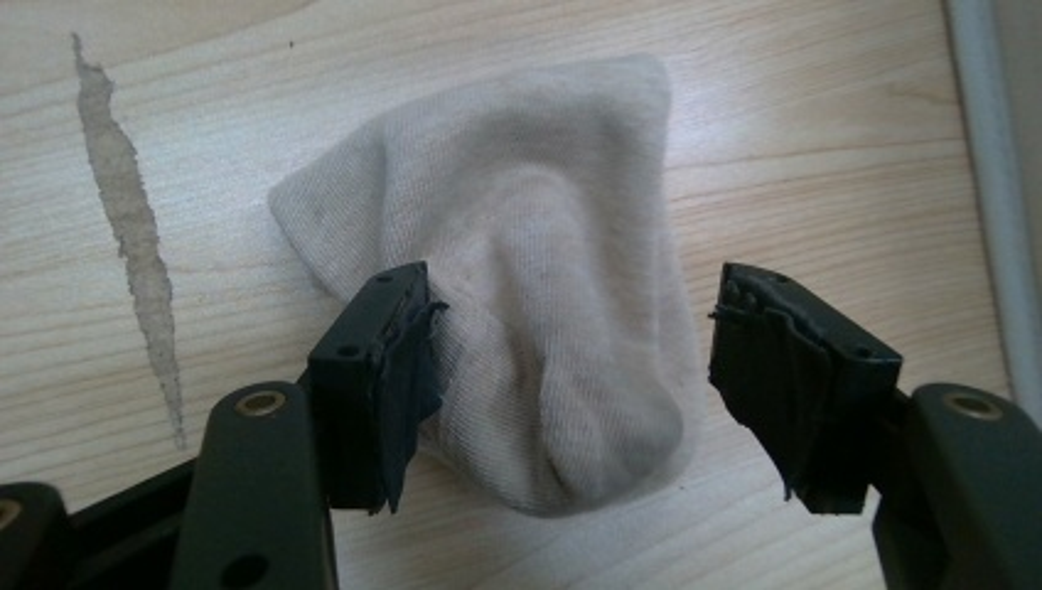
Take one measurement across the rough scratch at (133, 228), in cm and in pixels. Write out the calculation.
Real size: about 8.2 cm
Edge pixels: (78, 34), (181, 396)
Size in pixels = sqrt((181 - 78)^2 + (396 - 34)^2) = 376 px
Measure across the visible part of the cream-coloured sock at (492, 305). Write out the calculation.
Real size: about 7.8 cm
Edge pixels: (460, 87), (523, 510)
Size in pixels = sqrt((523 - 460)^2 + (510 - 87)^2) = 428 px
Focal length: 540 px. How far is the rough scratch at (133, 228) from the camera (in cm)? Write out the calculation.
Distance = focal length * real size / size in pixels = 540 * 8.2 / 376 = 11.8 cm
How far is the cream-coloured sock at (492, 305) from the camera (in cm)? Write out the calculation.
Distance = focal length * real size / size in pixels = 540 * 7.8 / 428 = 9.8 cm
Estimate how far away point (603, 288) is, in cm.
10.5
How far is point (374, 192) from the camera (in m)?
0.100
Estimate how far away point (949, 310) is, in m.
0.161
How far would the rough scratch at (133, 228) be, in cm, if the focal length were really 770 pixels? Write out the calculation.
Distance = focal length * real size / size in pixels = 770 * 8.2 / 376 = 16.8 cm
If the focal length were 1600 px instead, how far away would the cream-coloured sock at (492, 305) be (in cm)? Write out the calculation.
Distance = focal length * real size / size in pixels = 1600 * 7.8 / 428 = 29.2 cm
